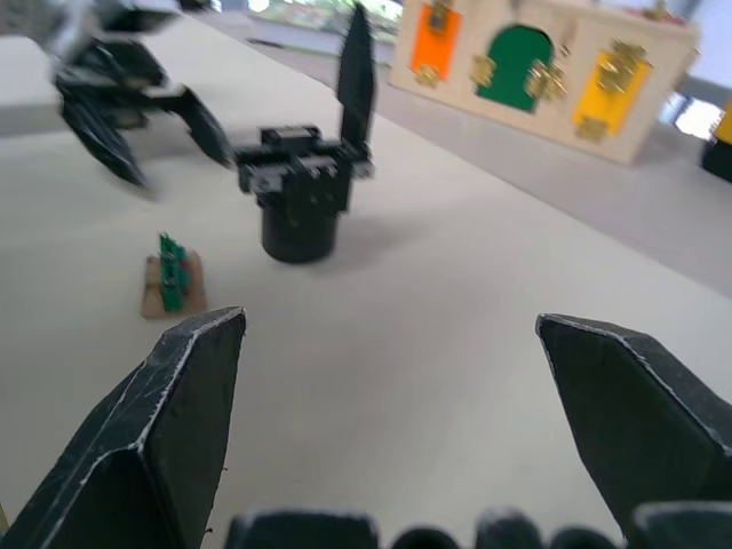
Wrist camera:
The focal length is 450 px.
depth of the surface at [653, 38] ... 16.2 inches
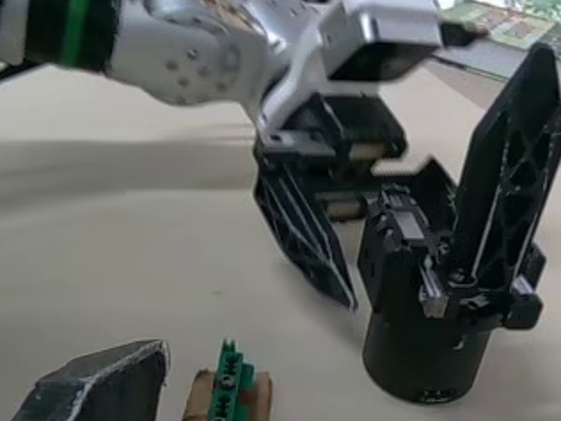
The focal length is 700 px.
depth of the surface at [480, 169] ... 8.3 inches
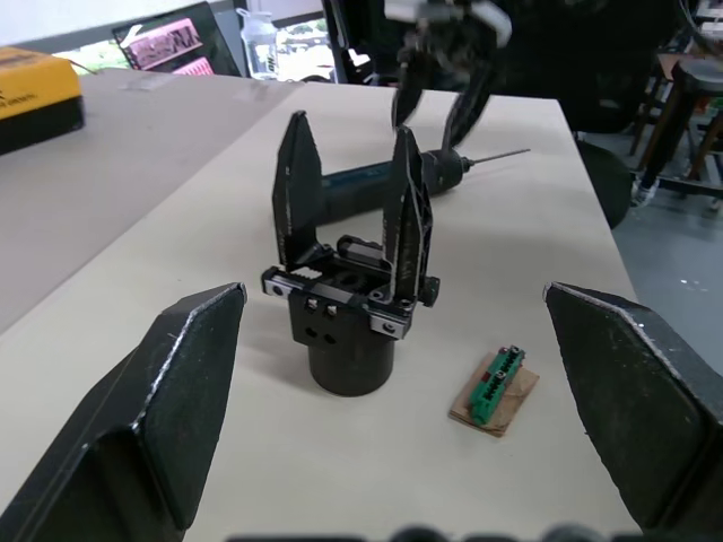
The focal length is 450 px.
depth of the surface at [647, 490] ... 2.7 inches
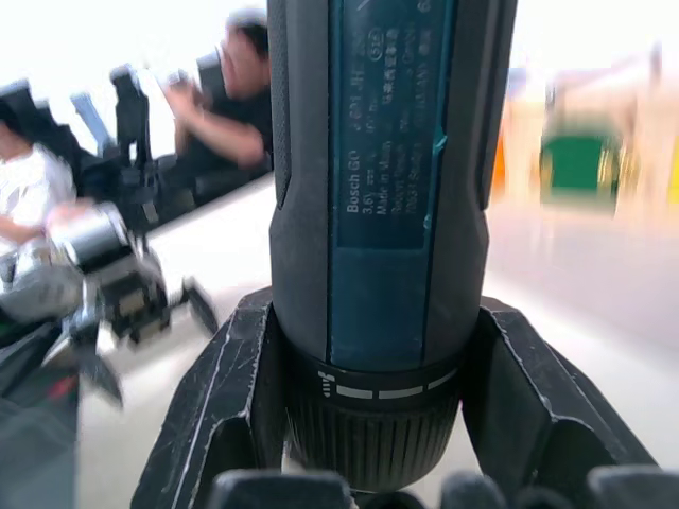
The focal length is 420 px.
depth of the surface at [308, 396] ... 2.9 inches
